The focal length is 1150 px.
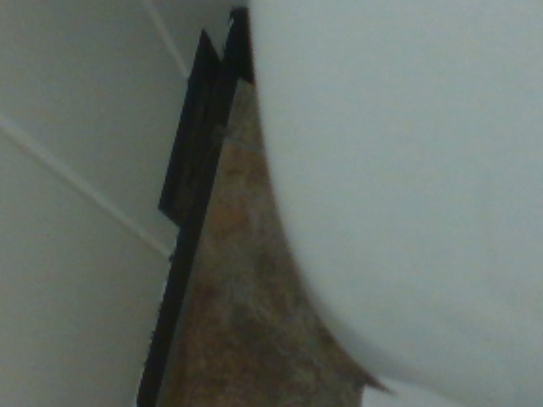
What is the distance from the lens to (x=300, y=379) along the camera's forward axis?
2.569ft

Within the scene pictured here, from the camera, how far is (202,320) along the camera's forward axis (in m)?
0.794

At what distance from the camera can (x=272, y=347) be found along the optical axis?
78.8 cm

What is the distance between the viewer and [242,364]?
787 millimetres
